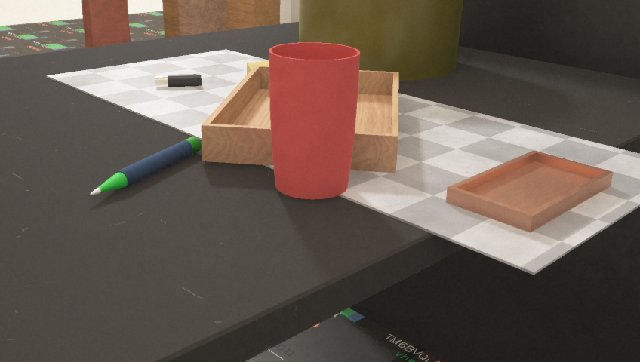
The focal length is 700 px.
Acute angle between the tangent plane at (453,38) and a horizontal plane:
89 degrees
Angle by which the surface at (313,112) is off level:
89 degrees
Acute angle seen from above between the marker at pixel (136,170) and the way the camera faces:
25 degrees
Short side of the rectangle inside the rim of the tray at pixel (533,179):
2.5 in
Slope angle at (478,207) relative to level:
90 degrees
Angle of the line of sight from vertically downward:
68 degrees
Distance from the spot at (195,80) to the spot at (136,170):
12.6 in
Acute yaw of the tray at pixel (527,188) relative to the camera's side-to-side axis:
45 degrees
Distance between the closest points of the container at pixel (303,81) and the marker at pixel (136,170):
3.7 in
